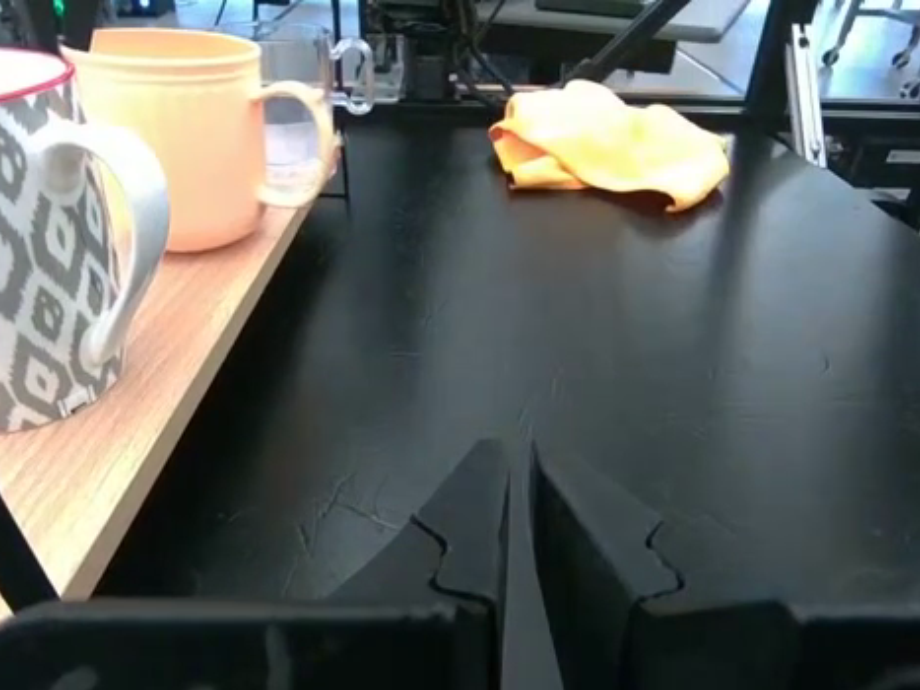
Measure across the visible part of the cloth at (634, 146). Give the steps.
Actual span ~ 20.5 cm
Endpoints: (492, 126), (726, 160)
Apparent span = sqrt((726 - 492)**2 + (160 - 126)**2) = 236 px
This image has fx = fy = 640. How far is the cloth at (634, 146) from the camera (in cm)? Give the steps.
Depth = focal length * actual span / apparent span = 640 * 20.5 / 236 = 55.6 cm
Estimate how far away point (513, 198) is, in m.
0.520
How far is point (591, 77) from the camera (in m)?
0.707
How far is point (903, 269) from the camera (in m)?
0.432
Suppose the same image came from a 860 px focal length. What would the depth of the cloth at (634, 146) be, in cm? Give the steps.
Depth = focal length * actual span / apparent span = 860 * 20.5 / 236 = 74.7 cm
